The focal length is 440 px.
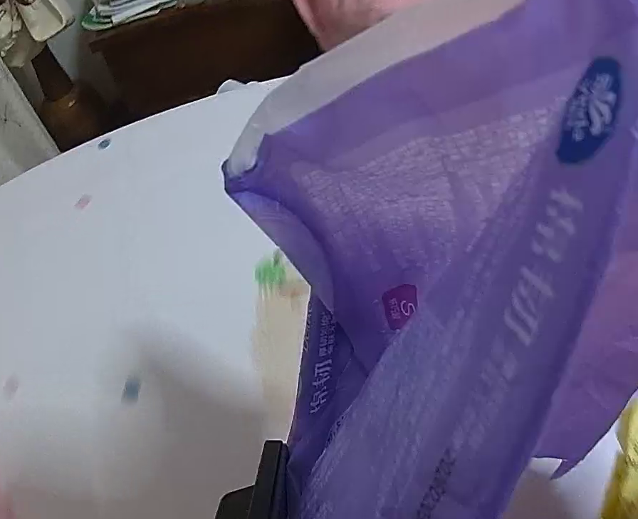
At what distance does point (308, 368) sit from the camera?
110 mm

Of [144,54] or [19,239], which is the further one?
[144,54]

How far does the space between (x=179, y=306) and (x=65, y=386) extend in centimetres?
7.7

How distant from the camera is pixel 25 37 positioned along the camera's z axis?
74.9 cm

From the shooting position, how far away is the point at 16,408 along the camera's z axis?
19.0 cm

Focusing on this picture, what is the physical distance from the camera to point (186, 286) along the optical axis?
0.23 metres

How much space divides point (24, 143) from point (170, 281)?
0.93 metres

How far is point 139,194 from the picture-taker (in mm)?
263

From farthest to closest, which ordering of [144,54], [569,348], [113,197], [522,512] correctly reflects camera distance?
1. [144,54]
2. [113,197]
3. [522,512]
4. [569,348]

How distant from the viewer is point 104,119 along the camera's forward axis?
1223 mm

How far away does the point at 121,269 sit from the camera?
23.4 centimetres

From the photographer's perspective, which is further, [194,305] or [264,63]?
[264,63]

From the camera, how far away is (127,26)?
84.7 cm

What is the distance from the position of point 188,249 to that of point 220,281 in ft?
0.10

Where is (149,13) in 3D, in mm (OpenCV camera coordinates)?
(-383, -599, 858)

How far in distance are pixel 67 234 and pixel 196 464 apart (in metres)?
0.17

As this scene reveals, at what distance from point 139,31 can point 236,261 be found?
0.92m

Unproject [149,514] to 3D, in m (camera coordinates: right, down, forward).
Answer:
(-0.079, 0.114, 0.164)

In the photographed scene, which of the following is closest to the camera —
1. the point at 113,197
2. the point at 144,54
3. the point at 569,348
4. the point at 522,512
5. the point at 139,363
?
the point at 569,348

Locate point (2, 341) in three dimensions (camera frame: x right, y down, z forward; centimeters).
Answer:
(-19.3, 4.0, 21.1)

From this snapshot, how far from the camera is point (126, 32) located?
2.820 feet

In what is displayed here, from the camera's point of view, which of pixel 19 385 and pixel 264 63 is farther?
pixel 264 63

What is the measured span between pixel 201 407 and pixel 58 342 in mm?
97
